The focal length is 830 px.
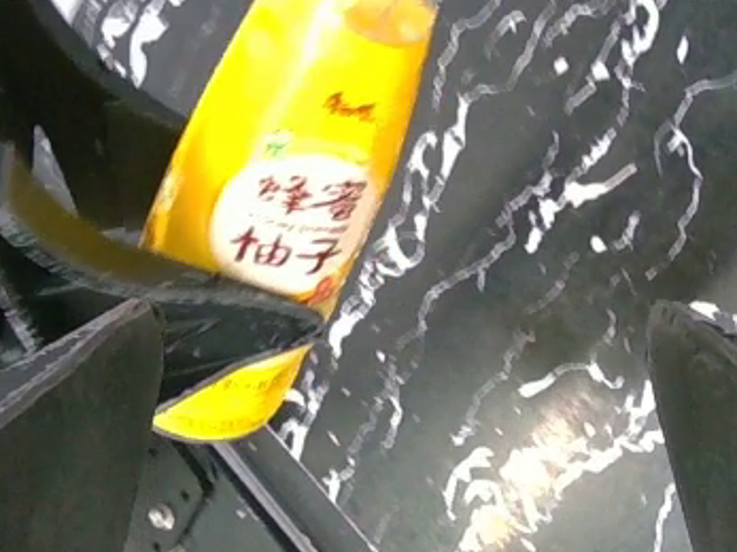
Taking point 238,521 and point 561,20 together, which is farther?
point 238,521

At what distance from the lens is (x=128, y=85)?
278 mm

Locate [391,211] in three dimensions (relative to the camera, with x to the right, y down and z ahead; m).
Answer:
(0.013, -0.036, 0.452)

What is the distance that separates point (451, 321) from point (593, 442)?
0.305 ft

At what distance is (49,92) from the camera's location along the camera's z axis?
261 mm

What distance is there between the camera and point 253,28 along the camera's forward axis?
0.221 meters

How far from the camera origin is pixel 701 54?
355 mm

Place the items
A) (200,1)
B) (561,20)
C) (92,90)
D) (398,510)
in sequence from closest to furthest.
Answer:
(92,90) → (561,20) → (398,510) → (200,1)

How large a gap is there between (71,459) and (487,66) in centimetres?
35.2

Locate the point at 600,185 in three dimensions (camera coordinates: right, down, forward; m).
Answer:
(0.108, -0.042, 0.379)

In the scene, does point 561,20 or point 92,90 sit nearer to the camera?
point 92,90

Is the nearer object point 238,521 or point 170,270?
point 170,270

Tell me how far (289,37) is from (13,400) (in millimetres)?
137

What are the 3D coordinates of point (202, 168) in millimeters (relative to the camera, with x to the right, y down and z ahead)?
(-46, -30, 236)

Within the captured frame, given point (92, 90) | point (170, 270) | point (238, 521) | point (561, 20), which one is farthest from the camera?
point (238, 521)

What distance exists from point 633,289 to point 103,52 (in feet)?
1.478

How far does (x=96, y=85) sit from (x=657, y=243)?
23.9 centimetres

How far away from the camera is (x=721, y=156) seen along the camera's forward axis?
0.347 meters

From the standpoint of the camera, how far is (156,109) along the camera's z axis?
281 millimetres

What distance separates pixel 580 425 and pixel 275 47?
23.9 cm

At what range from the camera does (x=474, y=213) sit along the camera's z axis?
42.0 cm

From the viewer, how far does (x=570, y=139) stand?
390 millimetres

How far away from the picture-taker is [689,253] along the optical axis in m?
0.352
